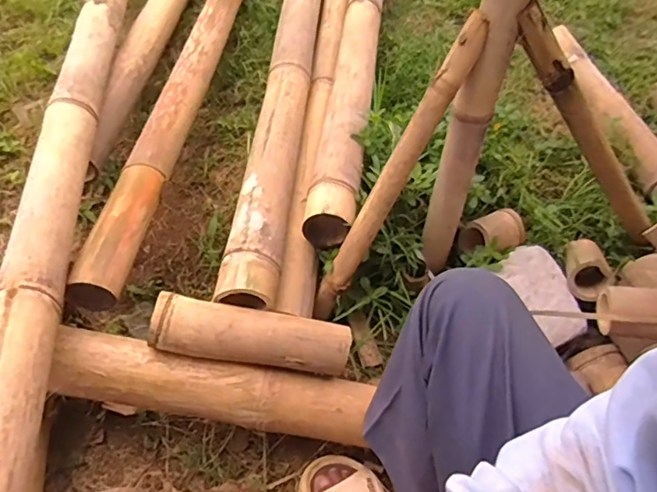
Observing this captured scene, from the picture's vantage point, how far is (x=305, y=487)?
749 mm

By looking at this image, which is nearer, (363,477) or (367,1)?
(363,477)

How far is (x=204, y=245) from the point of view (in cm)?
94.3

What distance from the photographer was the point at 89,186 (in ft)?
3.26

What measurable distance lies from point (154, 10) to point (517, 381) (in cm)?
111.1

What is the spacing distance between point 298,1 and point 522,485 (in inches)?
43.27

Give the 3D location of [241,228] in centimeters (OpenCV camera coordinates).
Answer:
(-13.2, -2.7, 79.1)

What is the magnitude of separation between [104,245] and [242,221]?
198 mm

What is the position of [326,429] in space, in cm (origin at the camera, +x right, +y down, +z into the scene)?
(-0.2, 25.5, 72.3)

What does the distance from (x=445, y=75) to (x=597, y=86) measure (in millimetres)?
709

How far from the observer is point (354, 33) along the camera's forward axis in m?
1.15

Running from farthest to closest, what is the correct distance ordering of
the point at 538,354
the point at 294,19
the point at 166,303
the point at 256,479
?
the point at 294,19
the point at 256,479
the point at 166,303
the point at 538,354

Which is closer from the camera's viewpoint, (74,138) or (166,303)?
(166,303)

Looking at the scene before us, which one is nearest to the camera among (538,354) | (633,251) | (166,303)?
(538,354)

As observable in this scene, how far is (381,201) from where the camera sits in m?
0.76

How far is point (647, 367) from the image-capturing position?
37.9 cm

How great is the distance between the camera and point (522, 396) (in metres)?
0.49

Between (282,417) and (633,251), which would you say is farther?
(633,251)

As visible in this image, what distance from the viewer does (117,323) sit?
87.7cm

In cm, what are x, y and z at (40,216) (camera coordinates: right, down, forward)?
(-38.6, -4.0, 70.4)

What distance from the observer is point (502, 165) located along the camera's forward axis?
1.07 meters

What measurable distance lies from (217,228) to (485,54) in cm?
54.5

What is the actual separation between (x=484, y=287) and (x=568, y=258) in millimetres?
526
